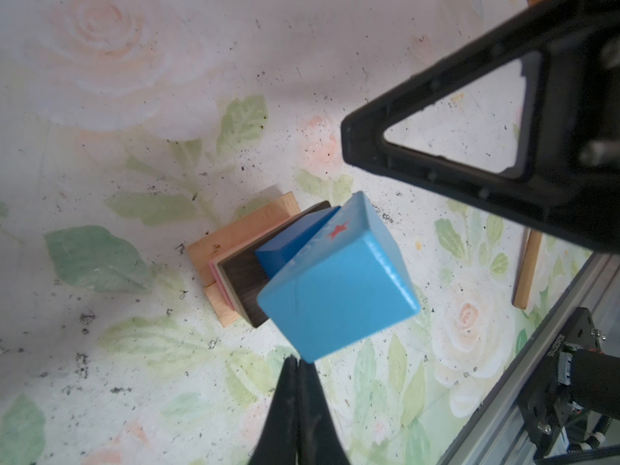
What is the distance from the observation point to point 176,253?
15.4cm

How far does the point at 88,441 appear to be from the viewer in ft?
0.427

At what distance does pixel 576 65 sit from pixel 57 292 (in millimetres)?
214

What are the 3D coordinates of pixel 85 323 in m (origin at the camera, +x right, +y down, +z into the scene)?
(-0.117, 0.044, 0.132)

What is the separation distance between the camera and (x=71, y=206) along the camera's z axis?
13.2 centimetres

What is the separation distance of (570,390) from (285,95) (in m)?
0.447

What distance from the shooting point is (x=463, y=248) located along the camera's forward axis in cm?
28.3

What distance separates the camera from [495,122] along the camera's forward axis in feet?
1.088

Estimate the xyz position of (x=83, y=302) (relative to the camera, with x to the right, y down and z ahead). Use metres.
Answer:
(-0.118, 0.034, 0.132)

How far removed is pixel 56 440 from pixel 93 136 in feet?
0.474

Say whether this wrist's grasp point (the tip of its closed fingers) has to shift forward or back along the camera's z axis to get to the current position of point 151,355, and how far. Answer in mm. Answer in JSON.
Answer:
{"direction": "forward", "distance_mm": 49}

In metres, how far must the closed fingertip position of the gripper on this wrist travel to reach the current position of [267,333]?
0.086

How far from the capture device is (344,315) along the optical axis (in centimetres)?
7.6

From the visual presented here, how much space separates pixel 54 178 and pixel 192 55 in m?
0.106

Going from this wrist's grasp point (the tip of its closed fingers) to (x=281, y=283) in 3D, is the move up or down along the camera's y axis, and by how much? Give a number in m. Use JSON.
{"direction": "up", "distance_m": 0.034}

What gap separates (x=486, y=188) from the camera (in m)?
0.081

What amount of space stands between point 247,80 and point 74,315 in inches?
6.63

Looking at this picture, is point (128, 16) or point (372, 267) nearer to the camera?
point (372, 267)

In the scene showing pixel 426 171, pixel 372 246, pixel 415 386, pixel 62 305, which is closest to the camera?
pixel 372 246

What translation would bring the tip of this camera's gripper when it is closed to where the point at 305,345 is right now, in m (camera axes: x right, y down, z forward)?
(0.003, -0.016, -0.014)

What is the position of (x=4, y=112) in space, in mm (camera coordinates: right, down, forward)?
(-152, -56, 121)

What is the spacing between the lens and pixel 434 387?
9.76 inches

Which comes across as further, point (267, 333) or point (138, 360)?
point (267, 333)

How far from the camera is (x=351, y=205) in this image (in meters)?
0.093

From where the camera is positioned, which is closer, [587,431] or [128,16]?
[128,16]

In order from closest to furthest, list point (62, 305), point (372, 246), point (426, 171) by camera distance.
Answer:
point (372, 246) < point (426, 171) < point (62, 305)

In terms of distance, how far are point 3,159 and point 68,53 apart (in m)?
0.063
